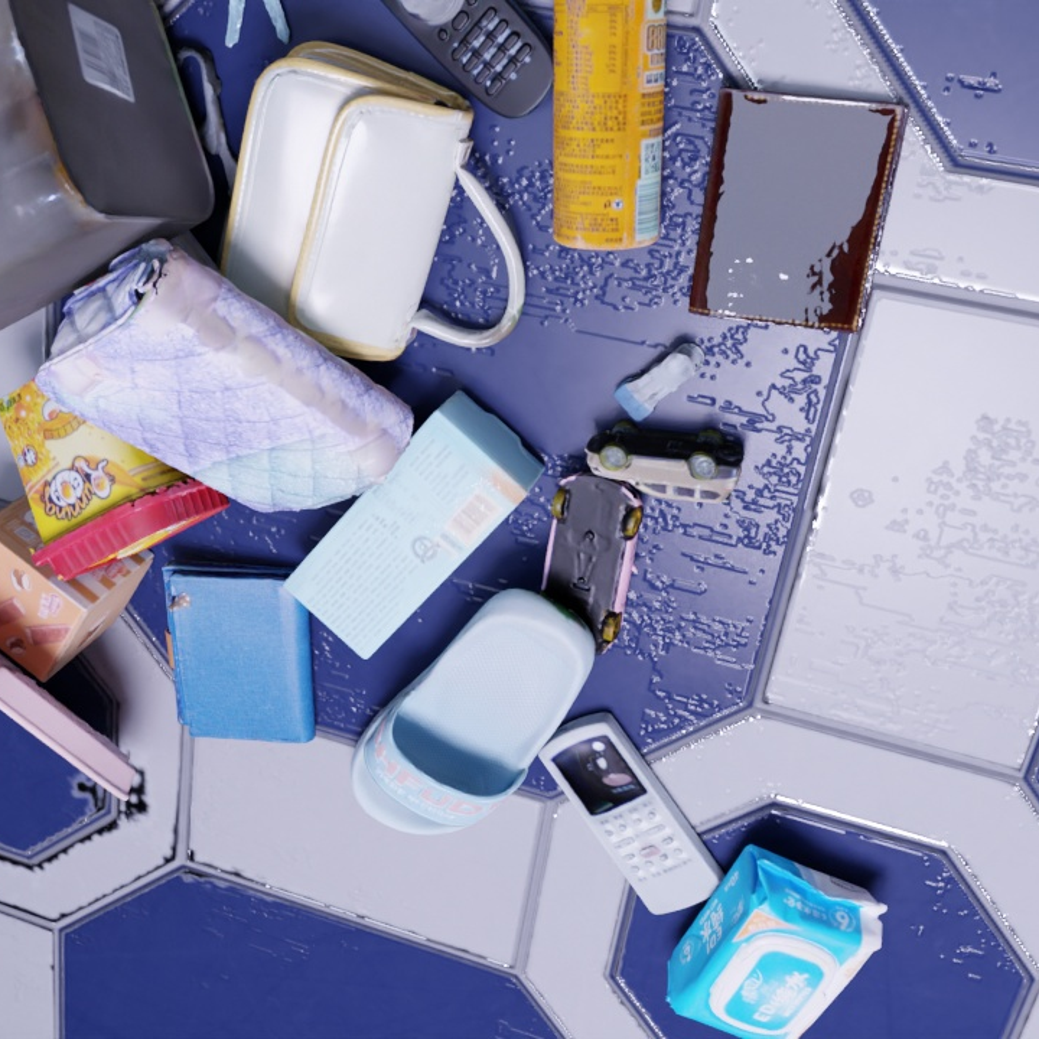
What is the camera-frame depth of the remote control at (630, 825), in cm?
88.5
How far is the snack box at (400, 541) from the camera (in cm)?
83.7
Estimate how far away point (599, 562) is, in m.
0.795
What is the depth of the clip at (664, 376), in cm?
76.6
